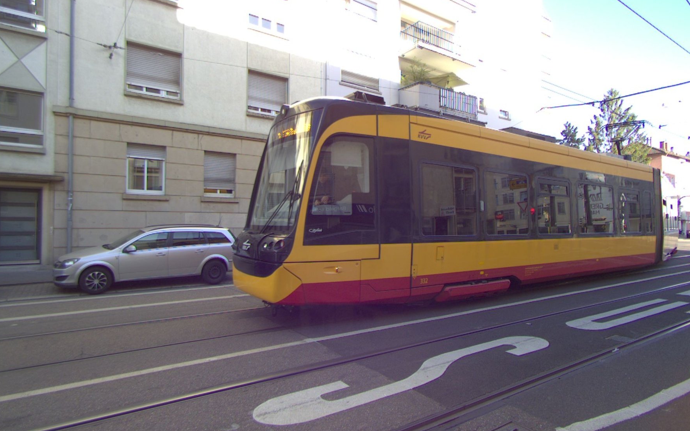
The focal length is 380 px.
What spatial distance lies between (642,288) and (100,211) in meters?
14.9

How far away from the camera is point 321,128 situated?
6214 millimetres

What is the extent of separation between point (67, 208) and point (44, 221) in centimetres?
70

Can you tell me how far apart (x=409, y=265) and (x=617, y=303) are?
13.3 ft

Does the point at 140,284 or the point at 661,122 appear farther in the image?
the point at 661,122

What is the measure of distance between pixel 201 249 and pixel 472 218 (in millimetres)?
6776

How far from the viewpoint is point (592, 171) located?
10.2m

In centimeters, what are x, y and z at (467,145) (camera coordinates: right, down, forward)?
(223, -123, 705)

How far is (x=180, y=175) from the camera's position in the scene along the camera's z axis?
43.9 ft

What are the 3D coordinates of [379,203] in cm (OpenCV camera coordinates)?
(54, -17, 591)

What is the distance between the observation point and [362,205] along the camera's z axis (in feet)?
20.0

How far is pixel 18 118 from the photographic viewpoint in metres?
13.5

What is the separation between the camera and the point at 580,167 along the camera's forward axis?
9.94 m

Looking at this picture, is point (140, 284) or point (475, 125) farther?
point (140, 284)

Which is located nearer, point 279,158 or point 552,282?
point 279,158

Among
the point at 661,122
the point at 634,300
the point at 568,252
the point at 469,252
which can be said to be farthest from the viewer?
the point at 661,122

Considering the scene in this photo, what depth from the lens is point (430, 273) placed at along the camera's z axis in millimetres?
6416

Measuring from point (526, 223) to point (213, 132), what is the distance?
10.9 meters

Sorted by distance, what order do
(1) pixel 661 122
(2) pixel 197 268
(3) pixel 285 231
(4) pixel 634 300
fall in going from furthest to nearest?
(1) pixel 661 122
(2) pixel 197 268
(4) pixel 634 300
(3) pixel 285 231

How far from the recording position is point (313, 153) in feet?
20.9

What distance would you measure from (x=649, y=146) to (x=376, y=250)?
71926 millimetres

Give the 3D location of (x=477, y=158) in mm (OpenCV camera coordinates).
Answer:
(2486, -1033, 7297)

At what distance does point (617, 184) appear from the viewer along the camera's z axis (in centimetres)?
1091
